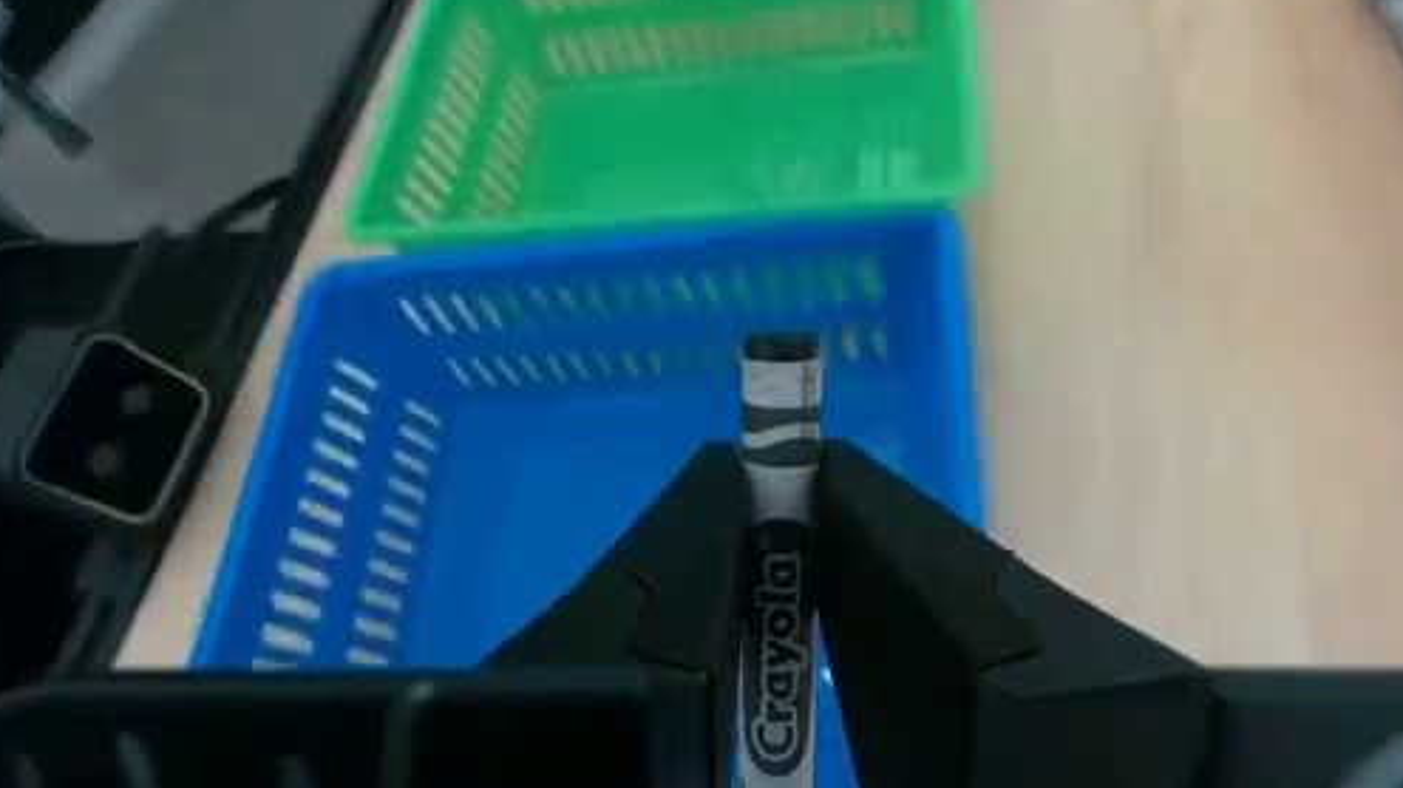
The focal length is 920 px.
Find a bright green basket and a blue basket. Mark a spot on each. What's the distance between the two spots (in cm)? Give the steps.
Bright green basket: at (695, 58), depth ≈ 29.5 cm
Blue basket: at (508, 381), depth ≈ 24.7 cm
Offset in the image plane ≈ 11.2 cm
Depth offset = 29.5 - 24.7 = 4.8 cm
Total distance = √(offset in the image plane² + depth offset²) = √(11.2² + 4.8²) = 12.2 cm
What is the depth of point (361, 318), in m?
0.224
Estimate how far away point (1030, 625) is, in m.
0.064
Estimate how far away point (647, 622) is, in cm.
6.3
